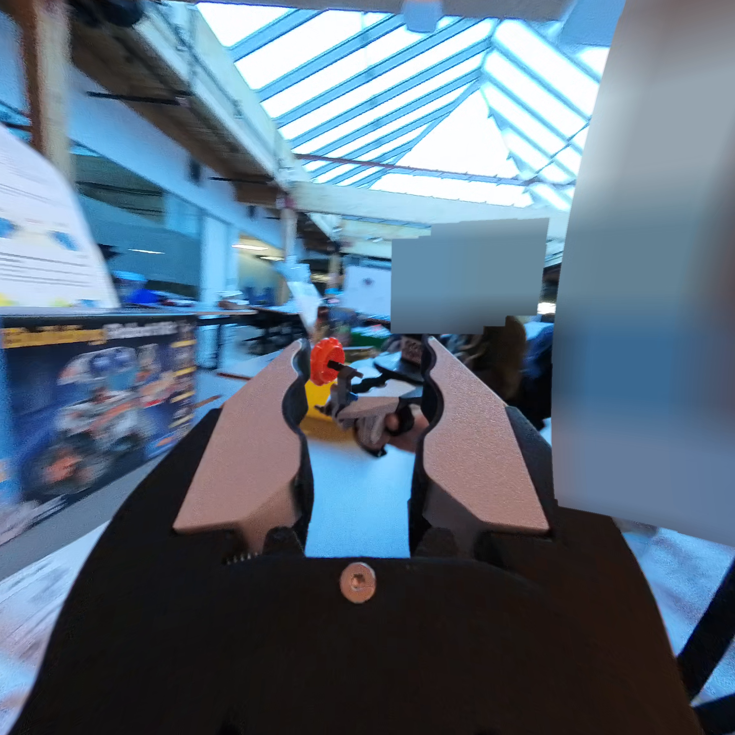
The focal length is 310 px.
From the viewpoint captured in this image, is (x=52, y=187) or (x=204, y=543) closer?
(x=204, y=543)

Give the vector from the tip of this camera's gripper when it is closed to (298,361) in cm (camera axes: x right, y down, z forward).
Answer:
(-2.6, 1.2, -3.5)

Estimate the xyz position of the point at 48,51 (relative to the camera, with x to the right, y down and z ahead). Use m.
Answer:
(-2.273, -2.246, 2.194)

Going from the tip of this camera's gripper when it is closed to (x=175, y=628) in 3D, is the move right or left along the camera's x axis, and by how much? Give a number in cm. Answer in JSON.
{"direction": "left", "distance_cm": 2.8}

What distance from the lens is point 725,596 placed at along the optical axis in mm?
172

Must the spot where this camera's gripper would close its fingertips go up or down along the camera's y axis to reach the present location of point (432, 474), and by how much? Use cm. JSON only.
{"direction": "down", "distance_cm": 3.9}

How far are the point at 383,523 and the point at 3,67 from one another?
5.229 meters

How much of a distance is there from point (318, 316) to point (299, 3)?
2370 millimetres

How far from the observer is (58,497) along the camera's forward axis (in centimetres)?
34.4

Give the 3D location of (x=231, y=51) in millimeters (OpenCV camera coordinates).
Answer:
(-1876, -4373, 4262)

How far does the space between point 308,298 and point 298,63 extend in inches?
215.47

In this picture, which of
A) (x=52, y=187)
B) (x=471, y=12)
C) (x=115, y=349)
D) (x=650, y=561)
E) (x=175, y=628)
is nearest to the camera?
(x=175, y=628)

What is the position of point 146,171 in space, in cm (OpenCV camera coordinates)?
(-330.7, -294.0, 462.0)

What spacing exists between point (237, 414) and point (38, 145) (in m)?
3.659

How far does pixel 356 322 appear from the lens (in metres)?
1.725

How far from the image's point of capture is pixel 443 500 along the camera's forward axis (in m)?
0.068

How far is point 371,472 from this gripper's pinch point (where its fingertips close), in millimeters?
423

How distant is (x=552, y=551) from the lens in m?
0.058

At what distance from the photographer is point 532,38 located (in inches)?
172.41

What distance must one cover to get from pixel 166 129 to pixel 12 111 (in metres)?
2.125

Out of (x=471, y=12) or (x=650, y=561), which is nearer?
(x=650, y=561)

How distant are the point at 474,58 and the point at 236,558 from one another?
7.224m

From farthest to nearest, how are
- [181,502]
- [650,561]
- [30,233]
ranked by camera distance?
1. [30,233]
2. [650,561]
3. [181,502]

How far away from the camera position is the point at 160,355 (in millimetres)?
450

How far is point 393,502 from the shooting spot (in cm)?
45.6

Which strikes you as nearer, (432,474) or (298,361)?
(432,474)

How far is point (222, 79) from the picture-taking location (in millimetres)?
4016
